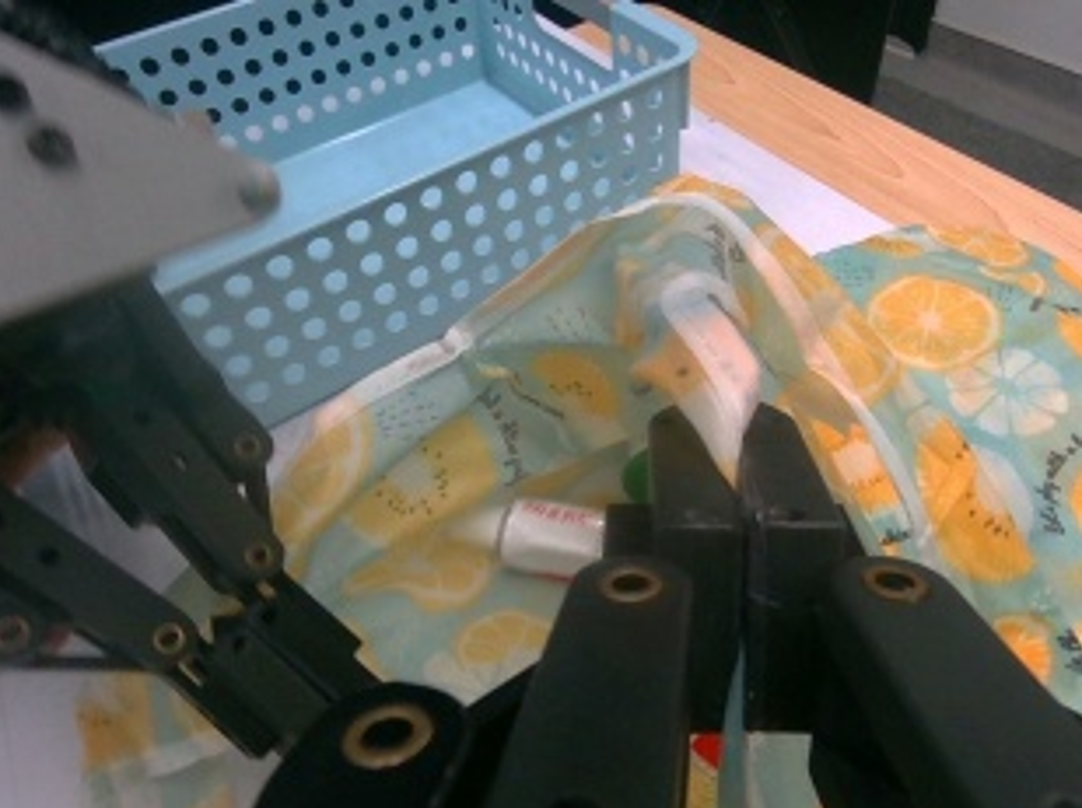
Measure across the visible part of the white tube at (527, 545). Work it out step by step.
Actual size ≈ 2.3 cm
Edges: (523, 573), (535, 500)
Apparent size = √((535 − 523)² + (573 − 500)²) = 74 px
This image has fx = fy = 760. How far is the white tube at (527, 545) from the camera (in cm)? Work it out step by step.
Distance = focal length × actual size ÷ apparent size = 760 × 2.3 ÷ 74 = 23.6 cm
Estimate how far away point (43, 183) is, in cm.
9.4
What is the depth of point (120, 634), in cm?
13.0
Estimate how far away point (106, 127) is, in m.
0.098
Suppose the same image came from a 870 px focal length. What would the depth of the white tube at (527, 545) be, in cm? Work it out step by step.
Distance = focal length × actual size ÷ apparent size = 870 × 2.3 ÷ 74 = 27.0 cm
